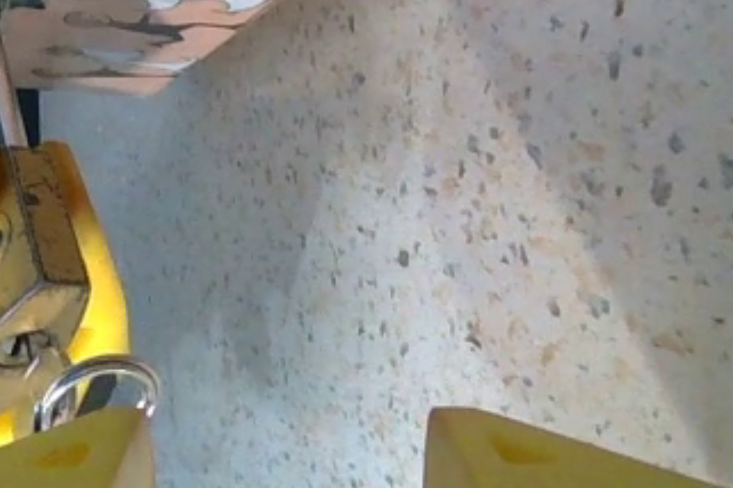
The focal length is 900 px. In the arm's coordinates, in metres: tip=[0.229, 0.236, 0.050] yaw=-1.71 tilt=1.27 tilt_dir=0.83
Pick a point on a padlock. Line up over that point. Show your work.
Padlock: at (17, 279)
Going straight down, the gripper lands at: (621, 418)
Offset right in the picture ≈ -0.032 m
Offset up in the picture ≈ 0.018 m
Picture right, in the arm's axes = (cos(yaw), sin(yaw)) = (cos(-1.71), sin(-1.71)) = (-0.139, -0.990)
Picture up, in the arm's axes = (-sin(yaw), cos(yaw)) = (0.990, -0.139)
Move = offset right × picture right + offset up × picture up = -0.032 × (-0.139, -0.990) + 0.018 × (0.990, -0.139) = (0.022, 0.029) m
Target = tip + move = (0.229, 0.236) + (0.022, 0.029) = (0.251, 0.265) m
Length of the move = √(0.022² + 0.029²) = 0.036 m
Lined up already (within 0.02 m)? 0.036 ≥ 0.02, so no
